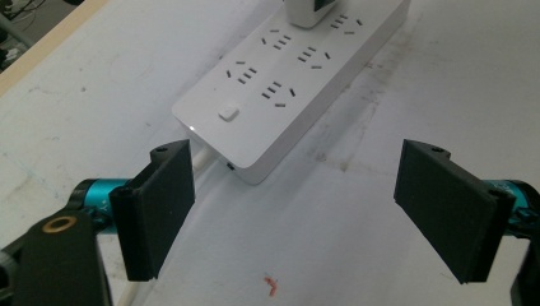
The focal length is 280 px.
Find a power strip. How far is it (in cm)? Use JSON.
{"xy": [255, 103], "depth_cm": 20.1}
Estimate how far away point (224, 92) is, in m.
0.21
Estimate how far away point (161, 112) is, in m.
0.25
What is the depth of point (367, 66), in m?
0.23
